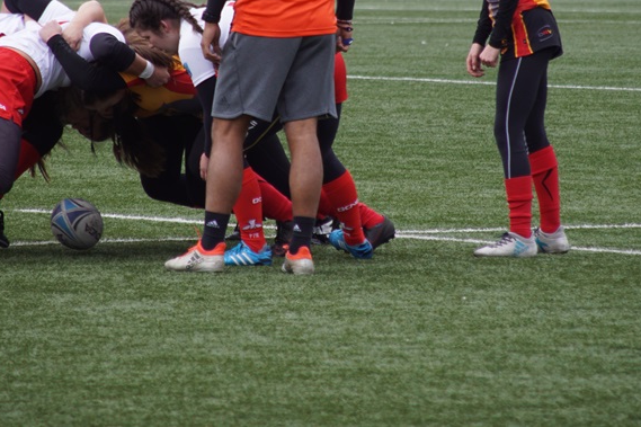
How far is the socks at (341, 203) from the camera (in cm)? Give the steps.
Edge pixels: (335, 178), (362, 242)
True span ≈ 26.1 cm
Span in pixels = √((362 - 335)² + (242 - 178)²) = 69 px
Focal length ≈ 8390 px
Distance from the camera = focal length · true span / span in pixels = 8390 · 26.1 / 69 = 3173.6 cm
